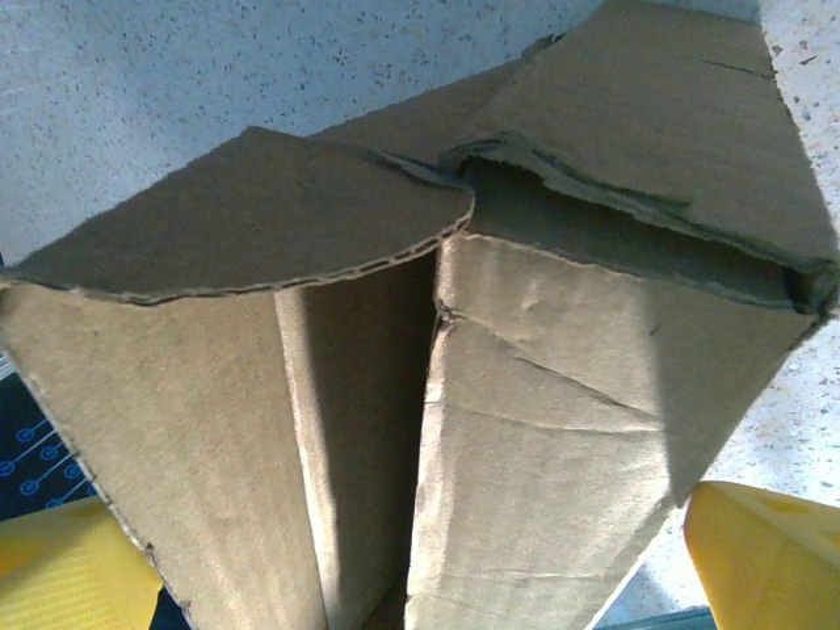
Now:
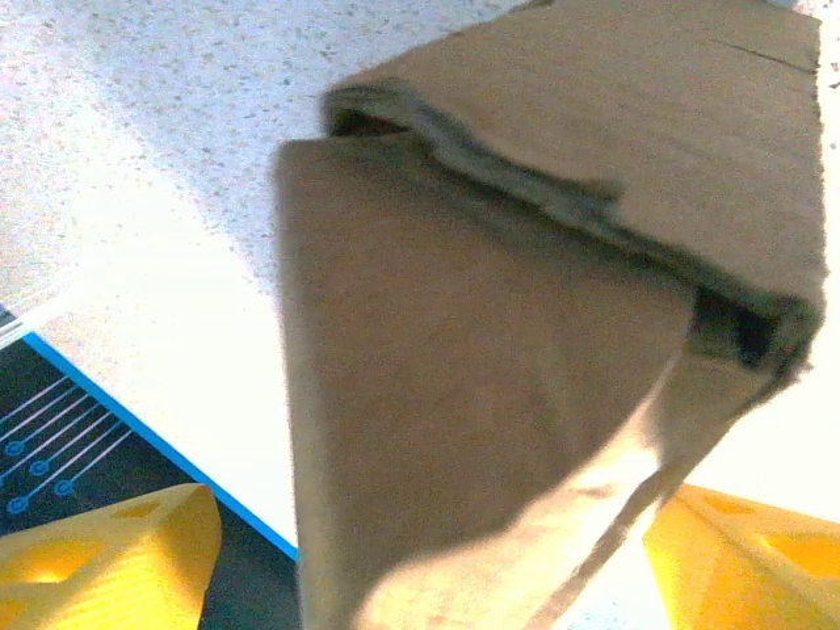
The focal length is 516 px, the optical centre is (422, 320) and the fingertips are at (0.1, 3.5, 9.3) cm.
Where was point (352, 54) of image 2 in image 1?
[362, 57]
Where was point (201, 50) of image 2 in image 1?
[222, 61]
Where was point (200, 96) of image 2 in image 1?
[222, 104]
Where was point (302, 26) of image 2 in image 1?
[316, 35]
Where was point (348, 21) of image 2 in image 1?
[358, 27]
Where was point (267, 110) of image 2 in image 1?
[285, 114]
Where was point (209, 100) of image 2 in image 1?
[230, 107]
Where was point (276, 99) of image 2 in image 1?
[293, 103]
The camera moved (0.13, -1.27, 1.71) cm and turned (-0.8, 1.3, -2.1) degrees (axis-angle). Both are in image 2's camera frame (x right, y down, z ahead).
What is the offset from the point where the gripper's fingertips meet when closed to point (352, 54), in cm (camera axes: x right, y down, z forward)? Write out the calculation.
Match in image 1: (362, 57)
Lens distortion: small
Without the rotation = (362, 57) rotated by (0.8, -1.3, 2.1) degrees = (360, 45)
Disparity in y = 45 - 54 = -9 px, too small to triangulate
Depth ≈ 22.0 cm
Right of the camera ≈ -3.0 cm
Down from the camera ≈ -11.5 cm
Offset = (right, down, depth) - fingertips = (-3.0, -11.5, 22.0) - (0.1, 3.5, 9.3) = (-3.1, -15.0, 12.7) cm
Between the fingers? no
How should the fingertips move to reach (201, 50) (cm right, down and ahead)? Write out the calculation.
Match in image 1: (222, 61)
Lens distortion: small
Without the rotation = (222, 61) rotated by (0.8, -1.3, 2.1) degrees = (217, 42)
Disparity in x = 217 - 201 = 16 px
Pixels from centre = 217 - 422 = -205 px
Depth = (focal length · move right - pixels from centre · move ahead) / disparity = (516 · 0.13 - (-205) · 1.71) / 16 = (67.08 - (-350.55)) / 16 = 417.63 / 16 = 26.1 cm
Right of the camera ≈ -11.3 cm
Down from the camera ≈ -13.8 cm
Offset = (right, down, depth) - fingertips = (-11.3, -13.8, 26.1) - (0.1, 3.5, 9.3) = (-11.4, -17.3, 16.8) cm
Between the fingers? no
